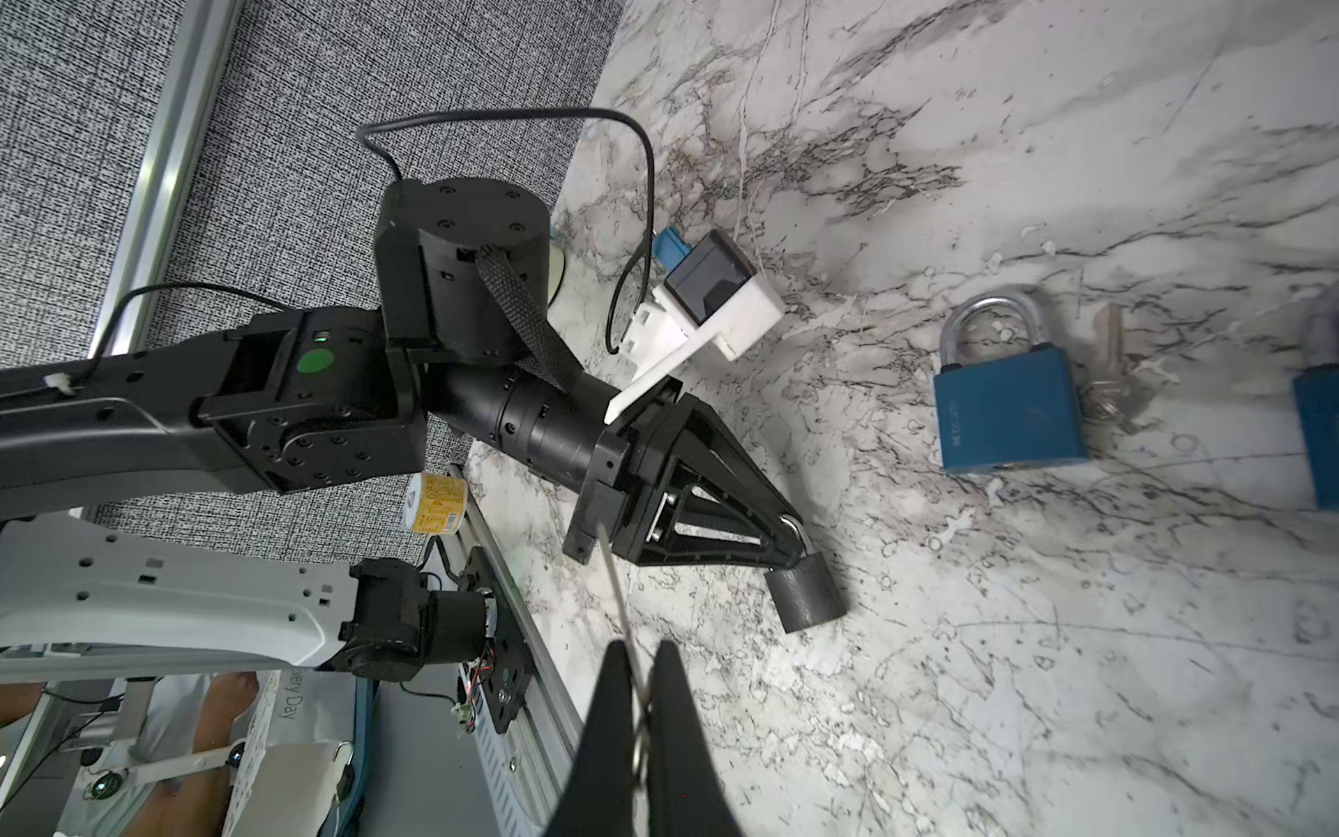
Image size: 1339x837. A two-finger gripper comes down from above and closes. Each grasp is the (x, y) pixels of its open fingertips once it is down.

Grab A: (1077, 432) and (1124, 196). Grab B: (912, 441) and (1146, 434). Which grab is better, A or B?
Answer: B

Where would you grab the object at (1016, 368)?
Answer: [[917, 399], [1113, 356]]

